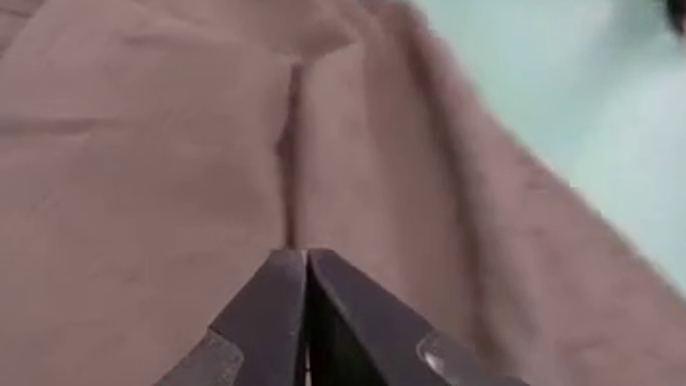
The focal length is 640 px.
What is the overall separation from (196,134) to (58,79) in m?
0.07

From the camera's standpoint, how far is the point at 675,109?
0.53m

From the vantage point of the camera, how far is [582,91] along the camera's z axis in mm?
505

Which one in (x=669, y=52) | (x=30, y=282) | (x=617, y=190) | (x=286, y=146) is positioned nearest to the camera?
(x=30, y=282)

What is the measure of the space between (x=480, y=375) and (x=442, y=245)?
20.9cm

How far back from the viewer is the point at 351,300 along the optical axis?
85mm

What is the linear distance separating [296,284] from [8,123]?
192 mm

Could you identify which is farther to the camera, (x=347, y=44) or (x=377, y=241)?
(x=347, y=44)

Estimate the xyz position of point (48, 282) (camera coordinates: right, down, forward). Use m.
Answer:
(-0.095, 0.029, 0.194)

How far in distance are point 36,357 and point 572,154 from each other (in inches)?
13.57

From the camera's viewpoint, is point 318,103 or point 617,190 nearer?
point 318,103

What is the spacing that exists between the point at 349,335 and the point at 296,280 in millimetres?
17

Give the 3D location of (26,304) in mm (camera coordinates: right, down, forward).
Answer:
(-98, 35, 188)

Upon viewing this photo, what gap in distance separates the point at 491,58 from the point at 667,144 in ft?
0.43

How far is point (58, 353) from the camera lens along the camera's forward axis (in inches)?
7.09

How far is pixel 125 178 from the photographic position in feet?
0.75

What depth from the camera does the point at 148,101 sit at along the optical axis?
25.4 cm

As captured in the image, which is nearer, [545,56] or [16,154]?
[16,154]

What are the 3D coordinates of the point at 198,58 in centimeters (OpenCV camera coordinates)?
(-6.4, -6.0, 27.5)

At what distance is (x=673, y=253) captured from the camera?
37.0 cm

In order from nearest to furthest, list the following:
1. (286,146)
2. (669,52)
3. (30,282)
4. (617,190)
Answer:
1. (30,282)
2. (286,146)
3. (617,190)
4. (669,52)

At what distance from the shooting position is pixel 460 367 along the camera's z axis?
6.9 cm

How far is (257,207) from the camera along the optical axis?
0.23m
